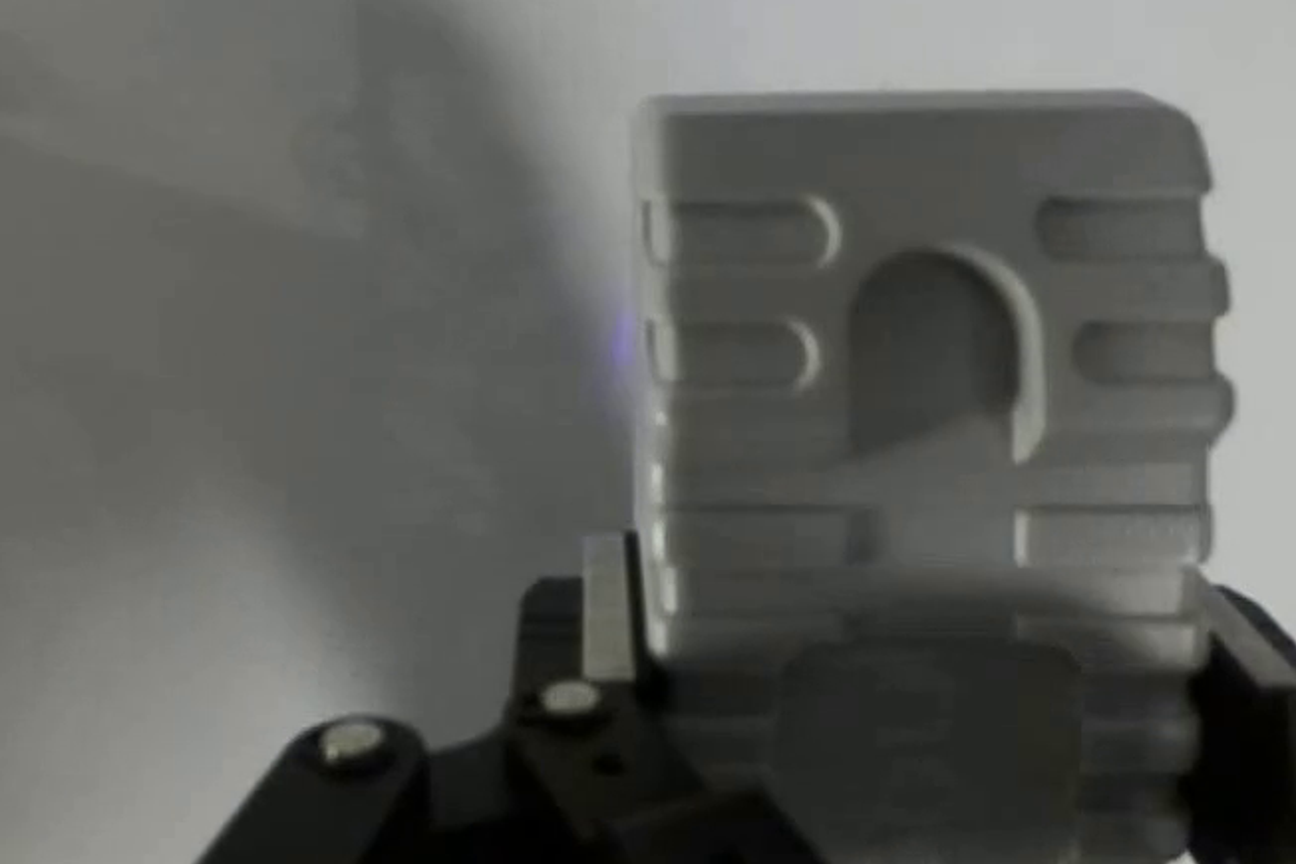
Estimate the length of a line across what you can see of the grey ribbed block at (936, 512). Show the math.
Real size ≈ 5.3 cm
Opposite edges: (639, 511), (1207, 514)
Apparent size = √((1207 − 639)² + (514 − 511)²) = 568 px
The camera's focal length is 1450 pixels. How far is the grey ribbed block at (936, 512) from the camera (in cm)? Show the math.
Depth = focal length × real size / apparent size = 1450 × 5.3 / 568 = 13.5 cm
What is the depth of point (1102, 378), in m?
0.134
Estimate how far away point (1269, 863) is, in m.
0.131
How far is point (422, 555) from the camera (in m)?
0.315
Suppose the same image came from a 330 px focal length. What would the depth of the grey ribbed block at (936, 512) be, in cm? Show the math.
Depth = focal length × real size / apparent size = 330 × 5.3 / 568 = 3.1 cm
